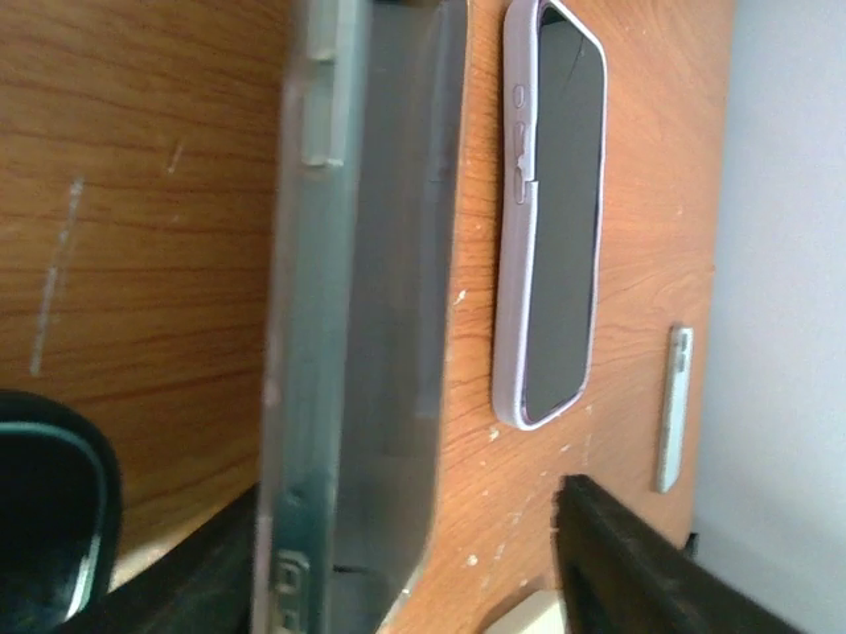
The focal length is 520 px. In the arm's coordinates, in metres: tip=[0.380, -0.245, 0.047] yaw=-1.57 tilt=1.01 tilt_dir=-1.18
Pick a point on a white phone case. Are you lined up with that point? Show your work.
White phone case: at (521, 33)
Spot straight below the gripper: (292, 465)
Error right in the picture ≈ 0.088 m
Error up in the picture ≈ 0.119 m
Picture right, in the arm's axes = (cos(yaw), sin(yaw)) = (cos(-1.57), sin(-1.57)) = (0.001, -1.000)
Picture up, in the arm's axes = (-sin(yaw), cos(yaw)) = (1.000, 0.001)
Move = error right × picture right + error up × picture up = 0.088 × (0.001, -1.000) + 0.119 × (1.000, 0.001) = (0.119, -0.088) m
Target = tip + move = (0.380, -0.245) + (0.119, -0.088) = (0.499, -0.333) m
Length of the move = √(0.119² + (-0.088)²) = 0.148 m
Lined up (within 0.02 m)? 0.148 ≥ 0.02, so no
